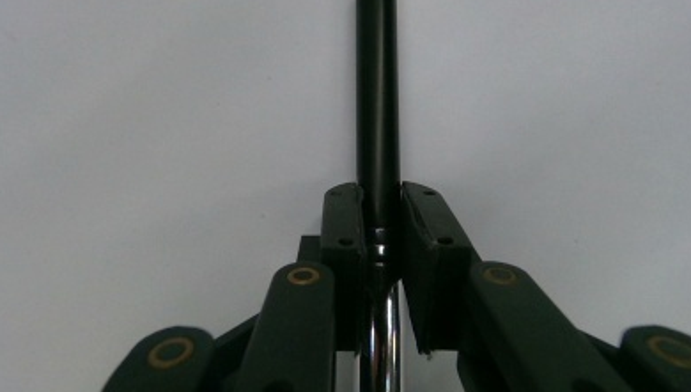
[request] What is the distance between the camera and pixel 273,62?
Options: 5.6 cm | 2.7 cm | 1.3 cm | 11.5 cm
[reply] 11.5 cm
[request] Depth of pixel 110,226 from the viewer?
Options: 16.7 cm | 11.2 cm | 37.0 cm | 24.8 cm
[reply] 11.2 cm
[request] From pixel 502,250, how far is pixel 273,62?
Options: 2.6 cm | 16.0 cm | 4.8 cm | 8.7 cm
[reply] 8.7 cm
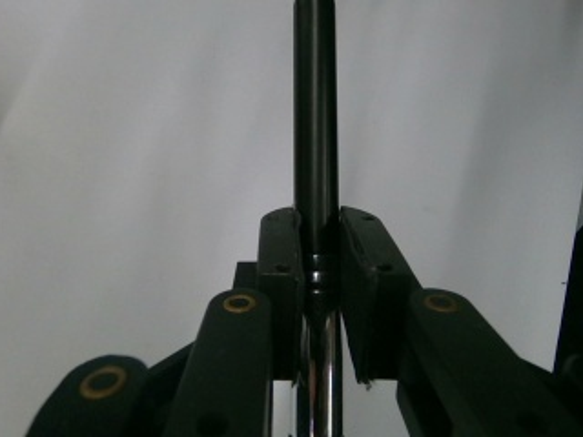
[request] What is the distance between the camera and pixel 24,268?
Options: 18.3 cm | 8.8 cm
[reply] 18.3 cm
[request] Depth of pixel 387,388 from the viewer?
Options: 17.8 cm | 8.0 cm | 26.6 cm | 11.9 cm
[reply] 17.8 cm
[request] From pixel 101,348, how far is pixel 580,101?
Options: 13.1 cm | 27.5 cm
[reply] 27.5 cm
